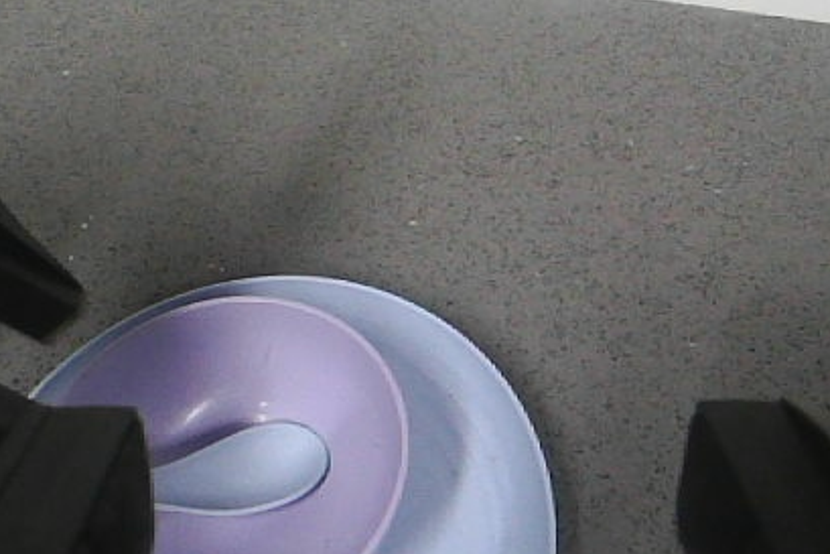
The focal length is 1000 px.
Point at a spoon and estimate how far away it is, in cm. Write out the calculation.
Pixel: (262, 467)
Opposite edges: (229, 434), (251, 512)
Apparent span = √((251 − 229)² + (512 − 434)²) = 81 px
Physical span ≈ 3.2 cm
Depth = focal length × physical span ÷ apparent span = 1000 × 3.2 ÷ 81 = 39.5 cm
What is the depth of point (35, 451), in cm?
9.7
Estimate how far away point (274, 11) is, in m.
0.631
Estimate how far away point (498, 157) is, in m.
0.534
